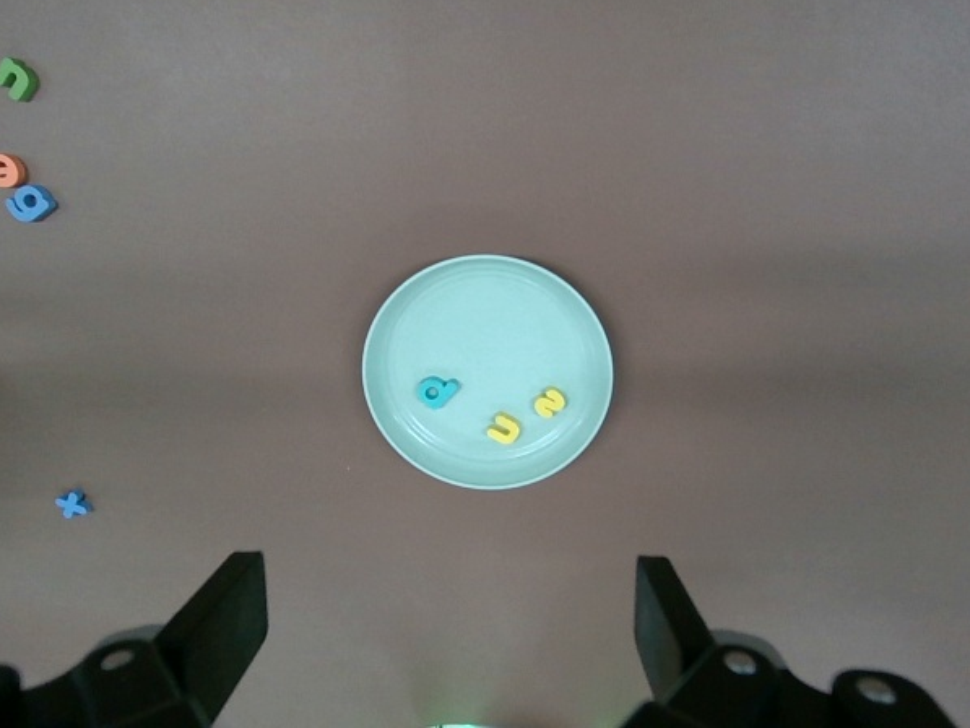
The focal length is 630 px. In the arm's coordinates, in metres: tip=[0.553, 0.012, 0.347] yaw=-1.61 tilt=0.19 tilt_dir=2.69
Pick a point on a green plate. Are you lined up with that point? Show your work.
Green plate: at (510, 298)
Going straight down, the gripper lands at: (512, 290)
Error right in the picture ~ -0.002 m
Error up in the picture ~ -0.006 m
Picture right, in the arm's axes = (cos(yaw), sin(yaw)) = (cos(-1.61), sin(-1.61)) = (-0.039, -0.999)
Picture up, in the arm's axes = (-sin(yaw), cos(yaw)) = (0.999, -0.039)
Move = error right * picture right + error up * picture up = -0.002 * (-0.039, -0.999) + (-0.006) * (0.999, -0.039) = (-0.006, 0.002) m
Target = tip + move = (0.553, 0.012) + (-0.006, 0.002) = (0.547, 0.014) m
Distance to move = sqrt((-0.006)**2 + 0.002**2) = 0.006 m
Lined up (within 0.02 m)? 0.006 < 0.02, so yes
